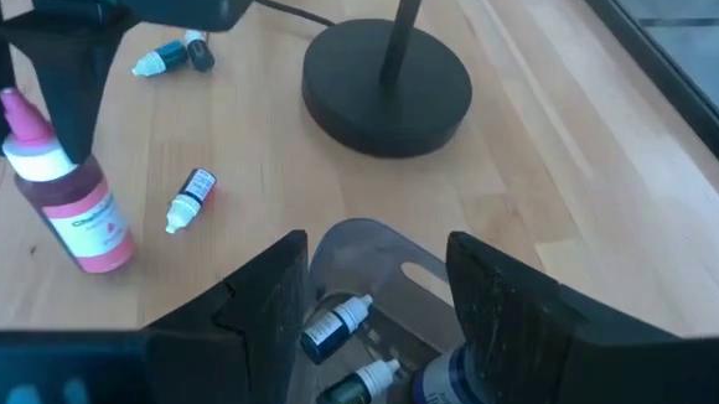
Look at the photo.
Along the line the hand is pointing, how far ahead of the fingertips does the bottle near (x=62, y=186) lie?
3.0 in.
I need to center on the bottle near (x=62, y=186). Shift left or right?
Left.
